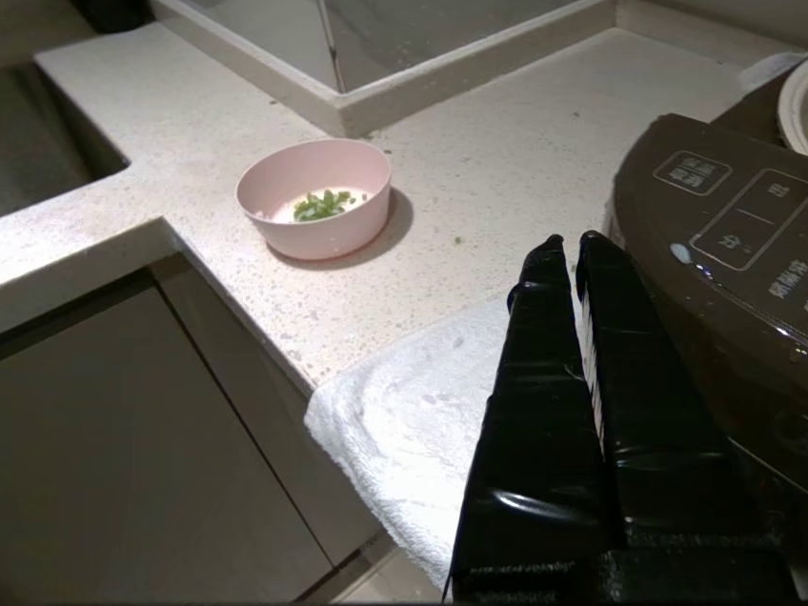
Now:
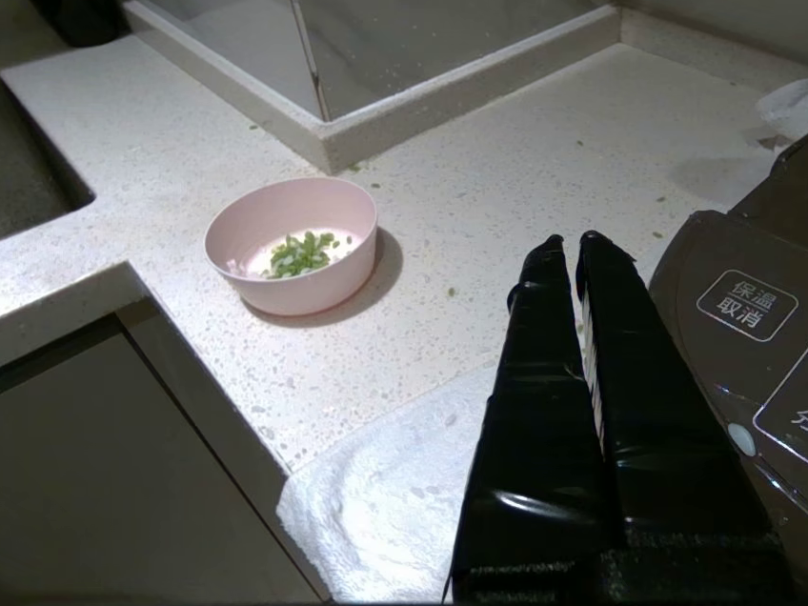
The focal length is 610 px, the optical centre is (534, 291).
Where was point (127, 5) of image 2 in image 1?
out of view
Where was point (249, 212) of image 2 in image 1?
[274, 171]
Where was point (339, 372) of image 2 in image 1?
[358, 305]
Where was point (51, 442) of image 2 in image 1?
[91, 386]
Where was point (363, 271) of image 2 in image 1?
[378, 222]
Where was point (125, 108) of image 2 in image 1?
[153, 86]
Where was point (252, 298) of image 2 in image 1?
[278, 244]
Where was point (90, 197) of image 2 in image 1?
[125, 164]
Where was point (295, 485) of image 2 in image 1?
[321, 395]
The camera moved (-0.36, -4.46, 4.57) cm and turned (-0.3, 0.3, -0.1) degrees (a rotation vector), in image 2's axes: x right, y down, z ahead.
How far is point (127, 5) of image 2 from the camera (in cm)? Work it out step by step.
Same point in image 1: out of view, so can't triangulate
Depth ≈ 75.4 cm
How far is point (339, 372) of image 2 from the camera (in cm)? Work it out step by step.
Same point in image 1: (358, 305)
Lens distortion: small
Corrected for the turn = (358, 305) rotated by (0.3, -0.3, 0.1) degrees = (355, 302)
Disparity in y = 302 - 372 = -70 px
Pixels from centre = 302 - 291 = 11 px
Depth = (focal length * move down - pixels from centre * move ahead) / disparity = (610 * (-4.46) - 11 * 4.57) / (-70) = (-2720.6 - 50.27) / (-70) = -2770.87 / (-70) = 39.6 cm
